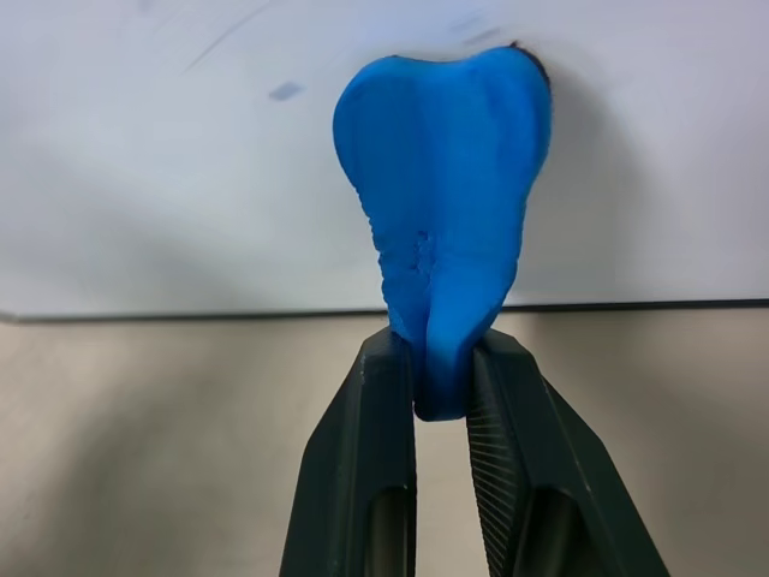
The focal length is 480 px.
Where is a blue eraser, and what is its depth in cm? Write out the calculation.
Location: (441, 143)
Edge pixels: (437, 62), (466, 408)
Size in pixels = √((466 - 437)² + (408 - 62)²) = 347 px
True size ≈ 6.0 cm
Depth = focal length × true size / size in pixels = 480 × 6.0 / 347 = 8.3 cm
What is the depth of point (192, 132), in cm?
9.7
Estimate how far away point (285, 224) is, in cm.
12.1
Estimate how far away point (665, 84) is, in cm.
8.1
